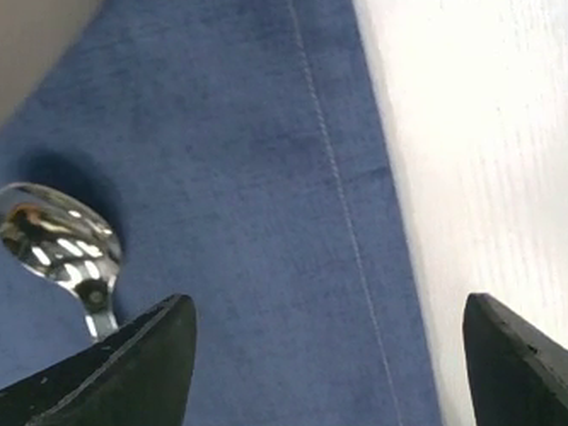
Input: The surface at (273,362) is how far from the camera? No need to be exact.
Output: The distance between the camera and the surface at (273,362) comes out to 31 cm.
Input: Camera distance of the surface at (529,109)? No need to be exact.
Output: The distance between the lens and the surface at (529,109) is 24 cm.
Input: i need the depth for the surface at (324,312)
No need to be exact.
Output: Looking through the camera, the surface at (324,312) is about 29 cm away.
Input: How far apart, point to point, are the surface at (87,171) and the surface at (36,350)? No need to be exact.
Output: The Euclidean distance from the surface at (87,171) to the surface at (36,350) measures 10 cm.
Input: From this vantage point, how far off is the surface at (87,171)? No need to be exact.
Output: The surface at (87,171) is at a depth of 26 cm.
